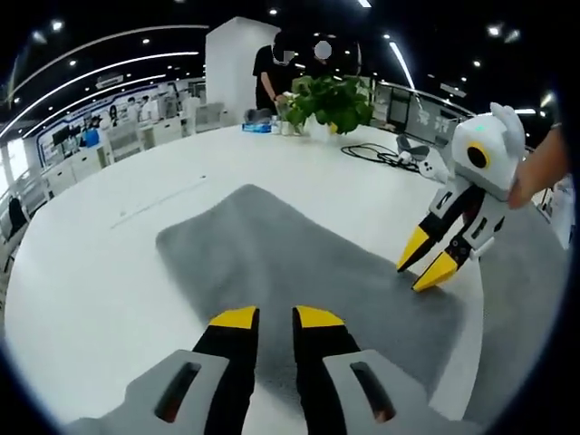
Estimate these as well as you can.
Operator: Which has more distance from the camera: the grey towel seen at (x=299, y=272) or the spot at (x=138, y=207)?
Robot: Looking at the spot at (x=138, y=207) and the grey towel seen at (x=299, y=272), the one further back is the spot at (x=138, y=207).
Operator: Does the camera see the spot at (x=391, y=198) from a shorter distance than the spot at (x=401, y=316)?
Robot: no
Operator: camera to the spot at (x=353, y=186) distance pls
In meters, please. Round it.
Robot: The spot at (x=353, y=186) is at a depth of 0.40 metres.
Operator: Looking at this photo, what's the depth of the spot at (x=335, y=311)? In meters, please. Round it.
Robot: Looking through the camera, the spot at (x=335, y=311) is about 0.16 metres away.
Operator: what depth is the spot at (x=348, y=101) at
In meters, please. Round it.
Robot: The estimated depth of the spot at (x=348, y=101) from the camera is 0.57 metres.
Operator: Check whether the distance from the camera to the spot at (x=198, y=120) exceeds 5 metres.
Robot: no
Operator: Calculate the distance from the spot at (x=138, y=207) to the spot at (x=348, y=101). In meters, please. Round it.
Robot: Going straight from the spot at (x=138, y=207) to the spot at (x=348, y=101) covers 0.71 metres.
